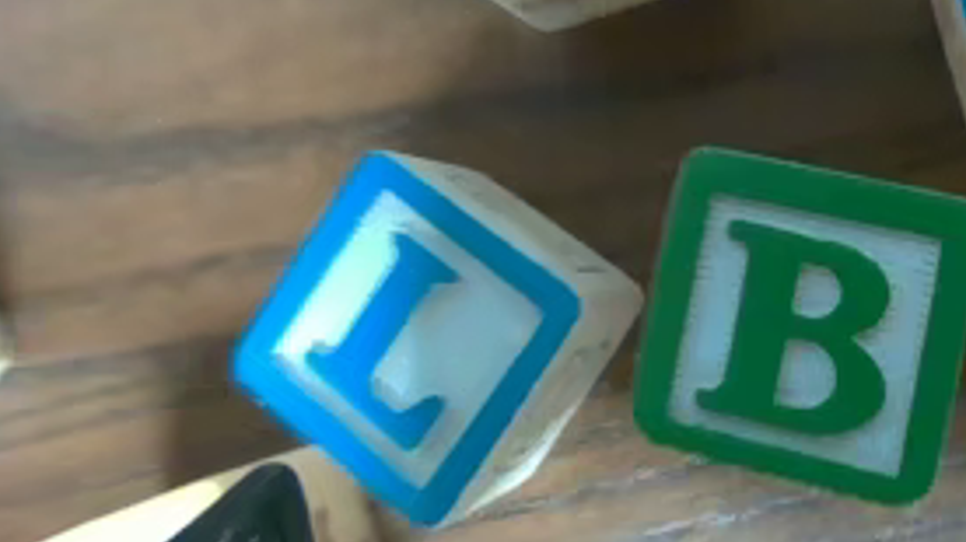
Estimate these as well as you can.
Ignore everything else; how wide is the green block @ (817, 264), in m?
0.030 m

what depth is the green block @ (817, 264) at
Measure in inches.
4.3 in

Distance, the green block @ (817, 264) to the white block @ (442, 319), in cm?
3.9 cm

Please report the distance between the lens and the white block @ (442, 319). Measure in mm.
119 mm

